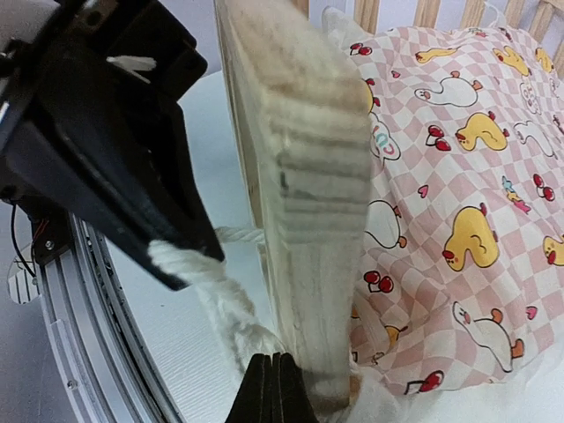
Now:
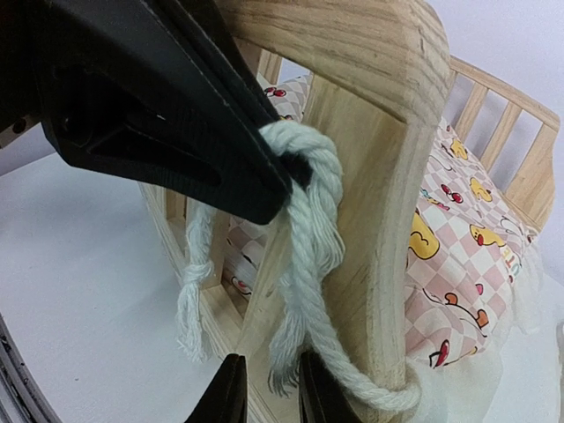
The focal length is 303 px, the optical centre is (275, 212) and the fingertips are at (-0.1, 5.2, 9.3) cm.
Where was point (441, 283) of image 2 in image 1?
[491, 296]
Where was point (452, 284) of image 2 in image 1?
[502, 300]
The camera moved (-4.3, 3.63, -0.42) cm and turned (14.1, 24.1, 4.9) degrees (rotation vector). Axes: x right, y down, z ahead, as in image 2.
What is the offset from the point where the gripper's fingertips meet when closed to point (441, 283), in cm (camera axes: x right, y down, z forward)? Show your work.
Same point in image 1: (491, 296)
Lens distortion: too large to triangulate
Estimated depth ~ 17.5 cm
Right of the camera ~ 10.9 cm
Down from the camera ~ 4.7 cm
Offset = (right, down, depth) - fingertips = (10.9, 4.7, 17.5) - (-0.1, 5.2, 9.3) = (11.0, -0.5, 8.2) cm
Between the fingers? no
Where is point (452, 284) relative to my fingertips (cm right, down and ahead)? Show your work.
Same point in image 1: (502, 300)
Lens distortion: too large to triangulate
Estimated depth ~ 17.2 cm
Right of the camera ~ 11.6 cm
Down from the camera ~ 4.7 cm
Offset = (right, down, depth) - fingertips = (11.6, 4.7, 17.2) - (-0.1, 5.2, 9.3) = (11.7, -0.5, 7.9) cm
Between the fingers? no
